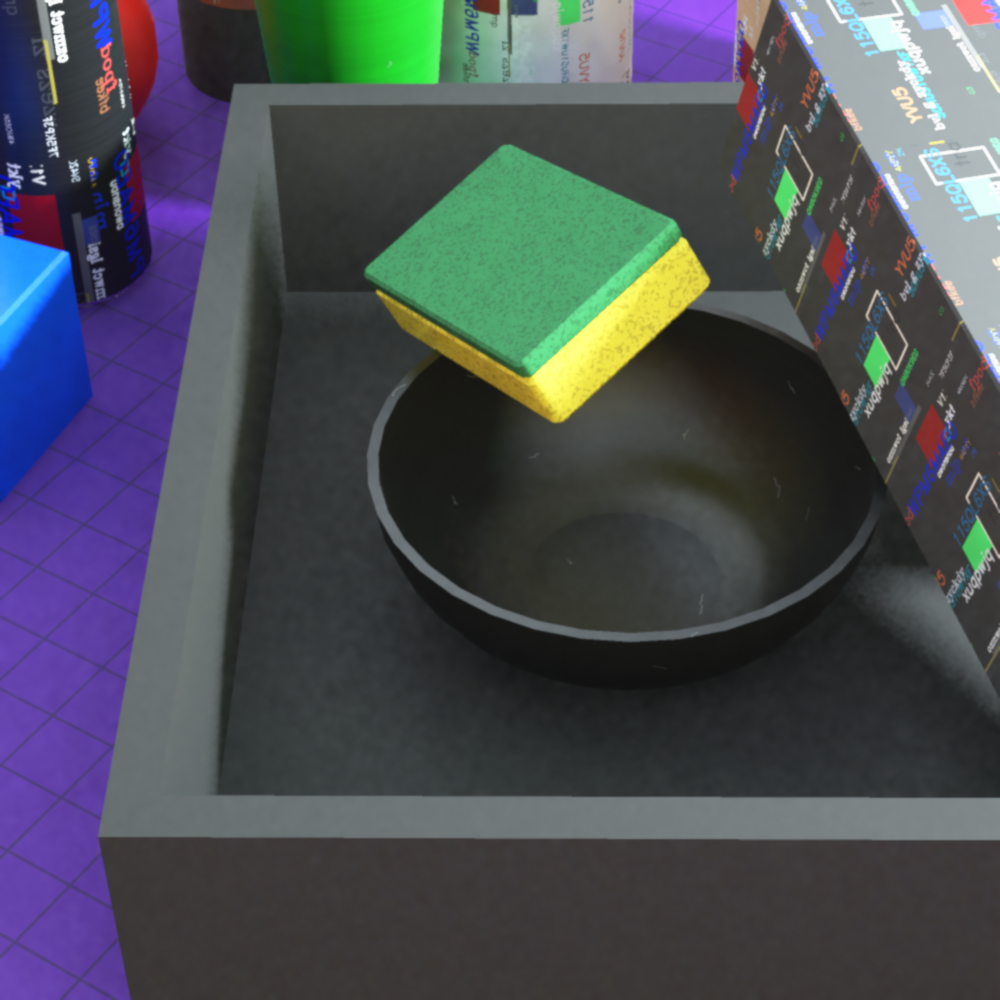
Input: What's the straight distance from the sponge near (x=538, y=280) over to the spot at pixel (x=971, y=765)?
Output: 17.1 cm
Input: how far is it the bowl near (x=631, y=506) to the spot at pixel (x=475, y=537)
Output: 4.9 cm
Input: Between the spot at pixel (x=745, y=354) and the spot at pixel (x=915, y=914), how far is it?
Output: 20.7 cm
